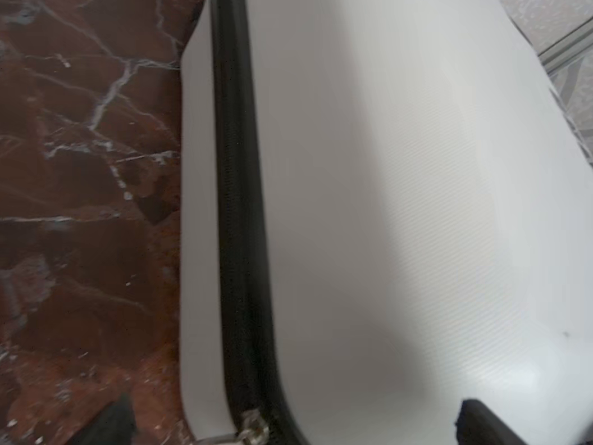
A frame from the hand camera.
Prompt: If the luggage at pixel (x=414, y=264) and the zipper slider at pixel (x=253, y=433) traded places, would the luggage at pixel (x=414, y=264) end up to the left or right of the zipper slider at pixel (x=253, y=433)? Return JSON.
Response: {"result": "left"}

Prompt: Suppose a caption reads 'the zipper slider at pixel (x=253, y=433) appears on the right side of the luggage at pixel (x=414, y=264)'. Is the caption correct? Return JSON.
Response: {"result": "no"}

